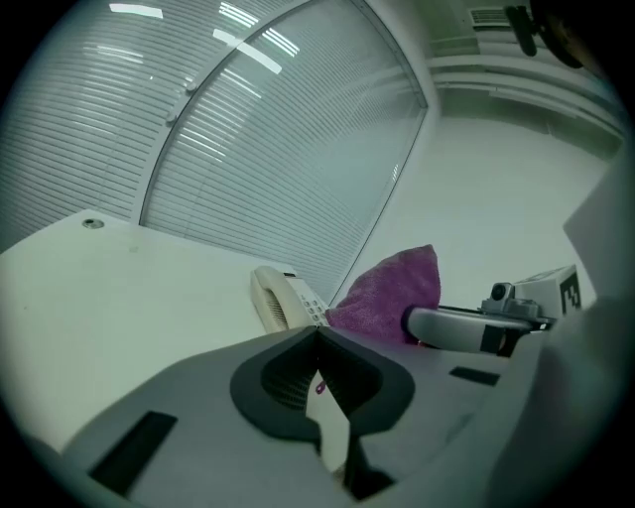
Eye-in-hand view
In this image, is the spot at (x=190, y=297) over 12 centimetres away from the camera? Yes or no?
yes

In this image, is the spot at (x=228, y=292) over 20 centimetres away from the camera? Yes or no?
yes

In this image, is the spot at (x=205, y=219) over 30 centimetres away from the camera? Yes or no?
yes

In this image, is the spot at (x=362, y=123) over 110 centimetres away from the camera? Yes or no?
no

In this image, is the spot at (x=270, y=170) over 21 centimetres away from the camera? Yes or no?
yes

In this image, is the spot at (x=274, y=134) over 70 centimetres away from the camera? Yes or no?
no

